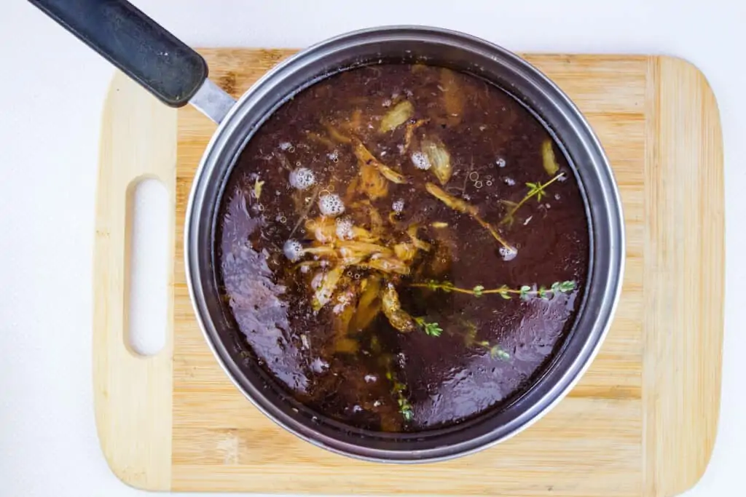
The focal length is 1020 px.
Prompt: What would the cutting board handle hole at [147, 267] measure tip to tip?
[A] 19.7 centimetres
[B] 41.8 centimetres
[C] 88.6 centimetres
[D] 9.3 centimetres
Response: D

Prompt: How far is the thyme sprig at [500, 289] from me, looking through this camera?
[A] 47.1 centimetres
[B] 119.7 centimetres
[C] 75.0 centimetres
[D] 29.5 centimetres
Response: A

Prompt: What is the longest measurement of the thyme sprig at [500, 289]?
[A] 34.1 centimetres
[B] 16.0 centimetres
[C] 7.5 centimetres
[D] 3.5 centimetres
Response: C

